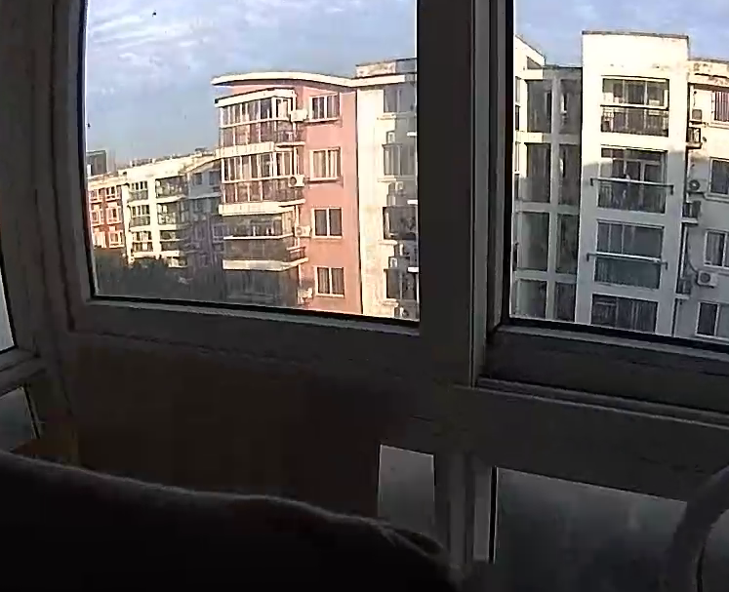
Looking through the camera, pixel (82, 125) is about 90.0 cm away.
Pixel (326, 333) lies at roughly 64.6 cm from the camera.
In camera coordinates, pixel (676, 386) has a depth of 50.2 cm.
The camera sees pixel (47, 357) at a depth of 93.0 cm.
The distance between the lens and pixel (617, 156) is 55.9 cm.
Pixel (573, 69) lies at roughly 56.6 cm from the camera.
